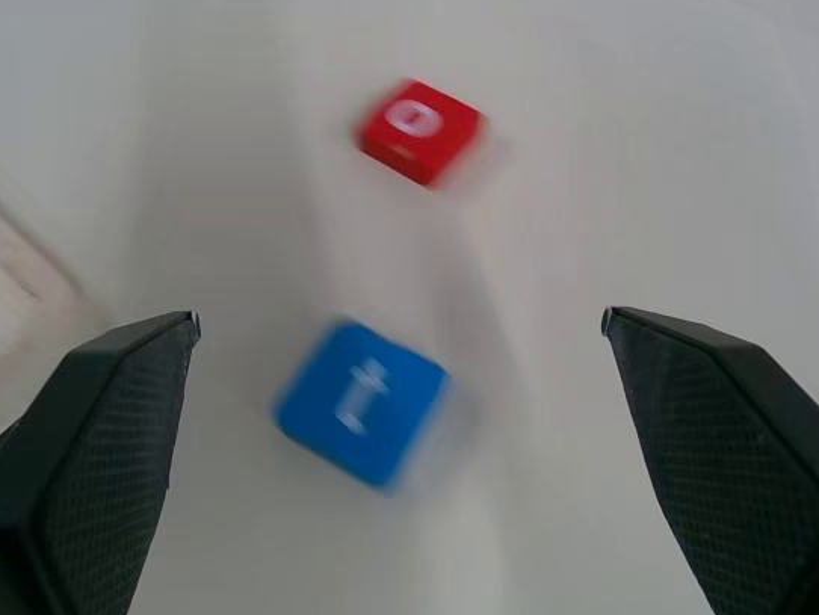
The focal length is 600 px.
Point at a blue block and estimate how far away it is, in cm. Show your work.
Location: (358, 402)
Edge pixels: (301, 368), (418, 432)
Apparent size = √((418 - 301)² + (432 - 368)²) = 133 px
Physical size ≈ 3.0 cm
Distance = focal length · physical size / apparent size = 600 · 3.0 / 133 = 13.5 cm
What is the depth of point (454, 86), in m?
0.20
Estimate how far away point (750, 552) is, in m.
0.07
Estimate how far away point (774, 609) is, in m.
0.06
